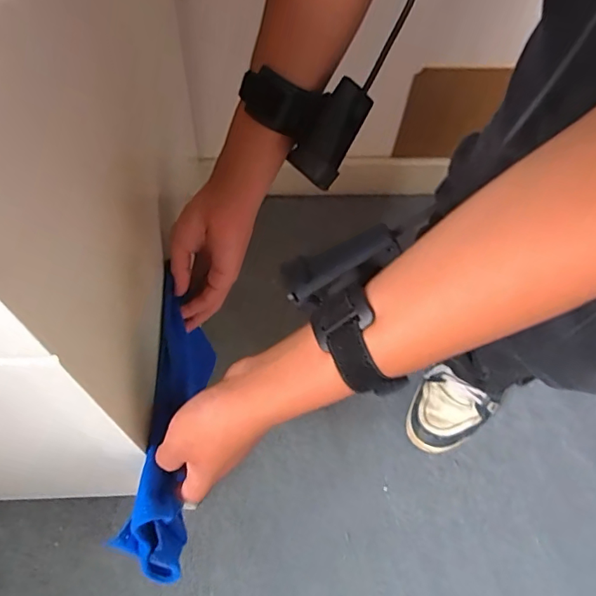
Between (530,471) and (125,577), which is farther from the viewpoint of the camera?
(530,471)

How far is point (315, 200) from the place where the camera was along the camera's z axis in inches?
35.54

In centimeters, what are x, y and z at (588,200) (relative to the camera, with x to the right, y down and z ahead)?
(10.9, -3.5, 19.5)

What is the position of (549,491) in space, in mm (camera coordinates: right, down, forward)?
(358, 279, 668)

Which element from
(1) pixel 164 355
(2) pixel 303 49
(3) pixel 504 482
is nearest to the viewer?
(2) pixel 303 49

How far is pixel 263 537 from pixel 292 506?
0.059 meters

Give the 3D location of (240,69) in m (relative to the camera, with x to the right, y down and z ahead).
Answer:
(-0.088, -0.329, 0.765)

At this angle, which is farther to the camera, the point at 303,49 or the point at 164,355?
the point at 164,355

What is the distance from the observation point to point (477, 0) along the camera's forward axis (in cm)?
66.7

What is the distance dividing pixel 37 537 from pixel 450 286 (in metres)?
0.638

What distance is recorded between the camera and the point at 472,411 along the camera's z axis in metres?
0.666

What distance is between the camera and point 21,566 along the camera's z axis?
1.854 feet

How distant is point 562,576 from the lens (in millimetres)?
619

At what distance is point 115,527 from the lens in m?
0.599

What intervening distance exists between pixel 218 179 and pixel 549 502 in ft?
2.034

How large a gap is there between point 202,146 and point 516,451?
66.0 cm

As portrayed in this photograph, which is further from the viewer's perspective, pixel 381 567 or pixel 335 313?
pixel 381 567

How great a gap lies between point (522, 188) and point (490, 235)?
0.075 ft

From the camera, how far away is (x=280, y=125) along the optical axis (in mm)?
402

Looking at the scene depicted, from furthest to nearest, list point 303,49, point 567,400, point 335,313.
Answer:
1. point 567,400
2. point 303,49
3. point 335,313

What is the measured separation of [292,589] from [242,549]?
8.5cm

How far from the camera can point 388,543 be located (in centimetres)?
62.0

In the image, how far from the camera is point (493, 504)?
0.653 metres
